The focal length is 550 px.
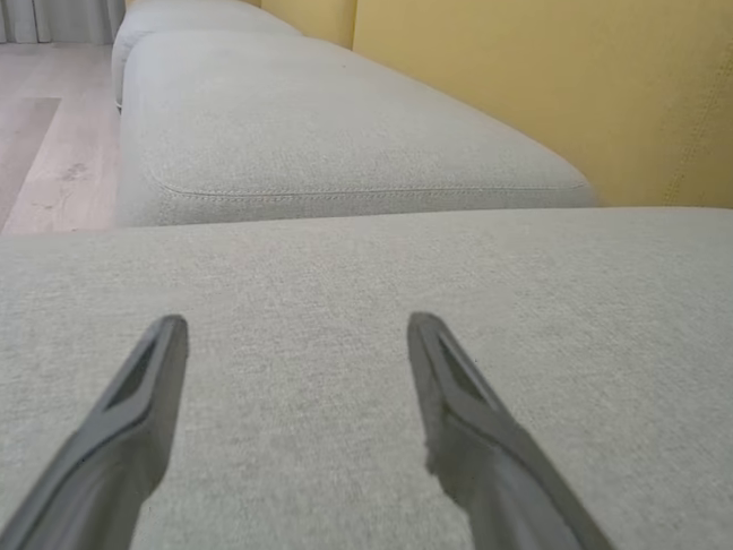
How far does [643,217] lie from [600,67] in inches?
14.33

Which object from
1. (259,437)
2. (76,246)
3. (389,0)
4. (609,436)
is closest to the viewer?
(259,437)

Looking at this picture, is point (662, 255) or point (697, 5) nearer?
point (662, 255)

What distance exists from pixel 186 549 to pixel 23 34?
371.0 cm

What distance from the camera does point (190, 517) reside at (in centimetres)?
16.1

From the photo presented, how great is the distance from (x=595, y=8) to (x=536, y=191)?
29.3 centimetres

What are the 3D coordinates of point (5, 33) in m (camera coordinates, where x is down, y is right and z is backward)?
(-1.391, -2.057, -2.920)

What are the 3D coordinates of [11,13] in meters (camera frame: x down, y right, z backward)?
(-1.492, -1.997, -2.893)

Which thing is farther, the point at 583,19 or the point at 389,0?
the point at 389,0

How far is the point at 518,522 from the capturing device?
2.71 inches

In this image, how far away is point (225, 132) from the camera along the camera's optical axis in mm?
615

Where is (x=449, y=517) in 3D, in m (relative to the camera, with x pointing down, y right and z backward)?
(0.077, 0.026, -0.178)

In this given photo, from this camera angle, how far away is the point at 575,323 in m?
0.293

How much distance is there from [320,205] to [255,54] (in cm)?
57.8

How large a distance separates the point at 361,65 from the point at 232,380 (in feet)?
3.304

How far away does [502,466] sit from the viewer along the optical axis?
76mm

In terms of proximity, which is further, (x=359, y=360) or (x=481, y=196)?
(x=481, y=196)

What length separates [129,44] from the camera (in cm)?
147.3

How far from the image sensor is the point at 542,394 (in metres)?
0.238

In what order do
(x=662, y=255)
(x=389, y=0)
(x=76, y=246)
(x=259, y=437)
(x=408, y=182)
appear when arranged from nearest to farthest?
(x=259, y=437), (x=76, y=246), (x=662, y=255), (x=408, y=182), (x=389, y=0)

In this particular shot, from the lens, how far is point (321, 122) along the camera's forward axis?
0.671m

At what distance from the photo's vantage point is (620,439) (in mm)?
223

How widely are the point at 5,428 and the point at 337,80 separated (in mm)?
805
